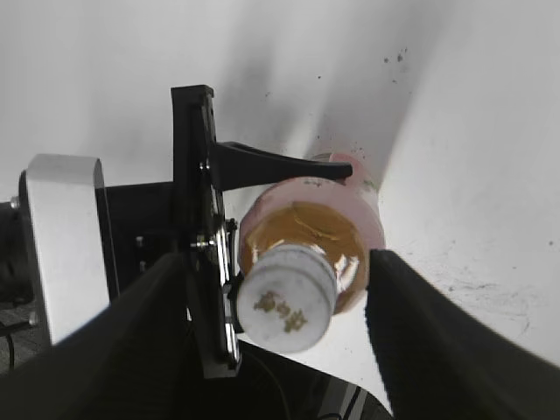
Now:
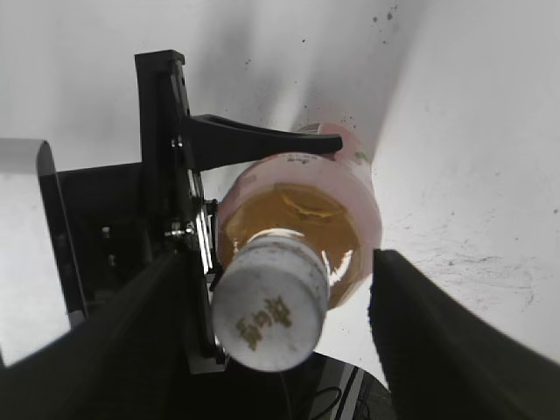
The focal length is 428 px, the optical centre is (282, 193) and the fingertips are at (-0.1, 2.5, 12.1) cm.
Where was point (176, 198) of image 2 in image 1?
[201, 214]
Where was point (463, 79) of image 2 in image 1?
[465, 117]
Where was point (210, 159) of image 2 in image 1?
[234, 180]
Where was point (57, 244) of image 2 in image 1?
[105, 247]
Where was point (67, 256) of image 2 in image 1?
[111, 259]
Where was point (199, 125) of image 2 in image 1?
[225, 150]
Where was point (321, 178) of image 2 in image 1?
[333, 199]
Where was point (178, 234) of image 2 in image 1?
[203, 246]
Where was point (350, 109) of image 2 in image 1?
[360, 141]
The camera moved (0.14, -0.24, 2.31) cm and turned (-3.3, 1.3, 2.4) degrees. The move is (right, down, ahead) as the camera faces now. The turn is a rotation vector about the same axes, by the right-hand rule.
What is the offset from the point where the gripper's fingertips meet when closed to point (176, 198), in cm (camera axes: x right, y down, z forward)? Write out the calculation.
Same point in image 1: (201, 214)
Lens distortion: small
Corrected for the turn = (201, 214) rotated by (3.3, -1.3, -2.4) degrees = (191, 193)
Disparity in x = 191 − 176 = 15 px
Pixels from centre = 191 − 282 = -91 px
Depth = (focal length × move right − pixels from centre × move ahead) ÷ disparity = (428 × 0.14 − (-91) × 2.31) ÷ 15 = (59.92 − (-210.21)) ÷ 15 = 270.13 ÷ 15 = 18.0 cm
Right of the camera = (x − centre x) × depth ÷ focal length = (176 − 282) × 18.0 ÷ 428 = -4.5 cm
Down from the camera = (y − centre y) × depth ÷ focal length = (198 − 193) × 18.0 ÷ 428 = 0.2 cm
From the fingertips = (right, down, depth) − fingertips = (-4.5, 0.2, 18.0) − (-0.1, 2.5, 12.1) = (-4.4, -2.3, 5.9) cm
Is that point where the fingertips would close? no
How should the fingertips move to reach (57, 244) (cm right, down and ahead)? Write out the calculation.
Same point in image 1: (105, 247)
Lens distortion: small
Corrected for the turn = (105, 247) rotated by (3.3, -1.3, -2.4) degrees = (97, 230)
Disparity in x = 97 − 57 = 40 px
Pixels from centre = 97 − 282 = -185 px
Depth = (focal length × move right − pixels from centre × move ahead) ÷ disparity = (428 × 0.14 − (-185) × 2.31) ÷ 40 = (59.92 − (-427.35)) ÷ 40 = 487.27 ÷ 40 = 12.2 cm
Right of the camera = (x − centre x) × depth ÷ focal length = (57 − 282) × 12.2 ÷ 428 = -6.4 cm
Down from the camera = (y − centre y) × depth ÷ focal length = (244 − 193) × 12.2 ÷ 428 = 1.5 cm
From the fingertips = (right, down, depth) − fingertips = (-6.4, 1.5, 12.2) − (-0.1, 2.5, 12.1) = (-6.3, -1.0, 0.1) cm
Is that point where the fingertips would close? no
